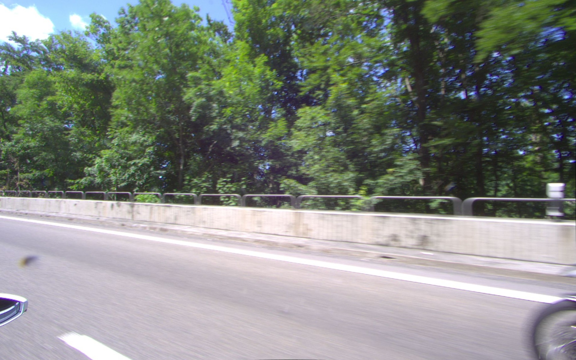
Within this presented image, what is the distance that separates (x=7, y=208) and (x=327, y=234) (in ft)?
68.0

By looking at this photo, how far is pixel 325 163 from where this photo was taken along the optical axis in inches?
584

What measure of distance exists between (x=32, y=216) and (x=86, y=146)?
11.5 metres

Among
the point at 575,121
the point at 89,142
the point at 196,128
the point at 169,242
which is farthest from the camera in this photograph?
the point at 89,142

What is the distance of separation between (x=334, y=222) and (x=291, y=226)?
1.29 metres

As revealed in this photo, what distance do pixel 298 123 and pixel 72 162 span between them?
735 inches

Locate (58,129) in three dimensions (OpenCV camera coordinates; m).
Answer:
(-17.51, -4.14, 22.45)

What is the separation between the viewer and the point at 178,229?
961 centimetres

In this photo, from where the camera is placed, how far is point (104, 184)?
23416mm

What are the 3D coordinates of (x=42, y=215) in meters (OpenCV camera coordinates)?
(-12.45, 1.48, 14.89)

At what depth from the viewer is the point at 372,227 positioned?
687 cm

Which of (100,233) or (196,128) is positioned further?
(196,128)

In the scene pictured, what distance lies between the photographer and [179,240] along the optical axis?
8.28 meters

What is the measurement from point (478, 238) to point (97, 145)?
1195 inches

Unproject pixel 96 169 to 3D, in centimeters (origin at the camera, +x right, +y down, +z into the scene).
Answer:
(-1537, -126, 2363)

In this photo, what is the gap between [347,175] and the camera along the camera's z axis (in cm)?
1468

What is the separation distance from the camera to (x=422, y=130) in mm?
13706

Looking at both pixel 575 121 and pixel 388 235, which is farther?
pixel 575 121

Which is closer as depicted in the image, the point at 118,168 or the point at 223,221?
the point at 223,221

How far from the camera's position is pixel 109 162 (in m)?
21.1

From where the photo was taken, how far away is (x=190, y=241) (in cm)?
823

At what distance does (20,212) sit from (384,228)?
64.1 feet

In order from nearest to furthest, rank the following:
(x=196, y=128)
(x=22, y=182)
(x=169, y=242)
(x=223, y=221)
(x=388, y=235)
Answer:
(x=388, y=235), (x=169, y=242), (x=223, y=221), (x=196, y=128), (x=22, y=182)
